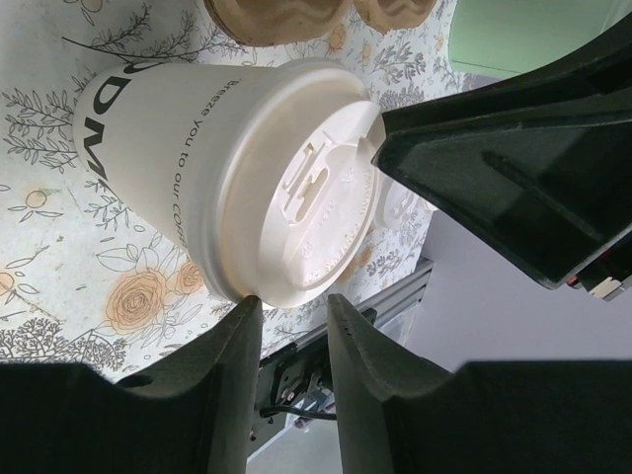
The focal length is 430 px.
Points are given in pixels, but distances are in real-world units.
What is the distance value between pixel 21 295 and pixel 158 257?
75 millimetres

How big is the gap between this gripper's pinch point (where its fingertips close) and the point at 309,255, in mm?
15

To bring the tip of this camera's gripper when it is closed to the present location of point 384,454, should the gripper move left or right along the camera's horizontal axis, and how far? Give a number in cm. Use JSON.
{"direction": "right", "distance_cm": 1.7}

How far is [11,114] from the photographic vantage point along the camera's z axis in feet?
0.54

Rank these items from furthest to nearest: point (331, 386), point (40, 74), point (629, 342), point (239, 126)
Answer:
1. point (629, 342)
2. point (331, 386)
3. point (40, 74)
4. point (239, 126)

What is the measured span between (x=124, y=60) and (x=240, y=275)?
0.13 m

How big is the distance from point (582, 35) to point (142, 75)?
402 millimetres

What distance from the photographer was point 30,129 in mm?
171

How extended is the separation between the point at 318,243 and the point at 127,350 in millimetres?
173

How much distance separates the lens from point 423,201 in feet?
1.82

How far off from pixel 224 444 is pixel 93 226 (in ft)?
0.54

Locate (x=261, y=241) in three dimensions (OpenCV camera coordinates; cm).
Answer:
(-1.6, 0.1, 12.2)

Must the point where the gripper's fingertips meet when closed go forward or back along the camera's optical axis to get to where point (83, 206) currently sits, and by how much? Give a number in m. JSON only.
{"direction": "forward", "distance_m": 0.053}

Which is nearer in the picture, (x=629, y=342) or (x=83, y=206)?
(x=83, y=206)

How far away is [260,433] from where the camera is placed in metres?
0.43

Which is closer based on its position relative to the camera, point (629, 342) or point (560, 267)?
point (560, 267)

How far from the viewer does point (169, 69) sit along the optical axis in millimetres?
163

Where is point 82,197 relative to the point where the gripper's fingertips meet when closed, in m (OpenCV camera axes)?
(-0.105, -0.039, 0.051)

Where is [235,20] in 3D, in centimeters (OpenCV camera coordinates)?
(-3.3, -8.9, 17.3)

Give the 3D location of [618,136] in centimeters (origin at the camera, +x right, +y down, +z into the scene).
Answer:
(9.6, -3.2, 13.7)

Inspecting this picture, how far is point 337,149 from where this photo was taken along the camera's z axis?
136mm

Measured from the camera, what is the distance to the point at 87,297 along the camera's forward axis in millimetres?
221

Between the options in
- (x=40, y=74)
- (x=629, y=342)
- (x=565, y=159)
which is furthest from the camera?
(x=629, y=342)

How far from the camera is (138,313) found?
0.25 metres

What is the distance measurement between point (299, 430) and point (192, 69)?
47.9cm

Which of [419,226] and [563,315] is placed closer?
[419,226]

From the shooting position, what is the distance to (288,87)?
0.12m
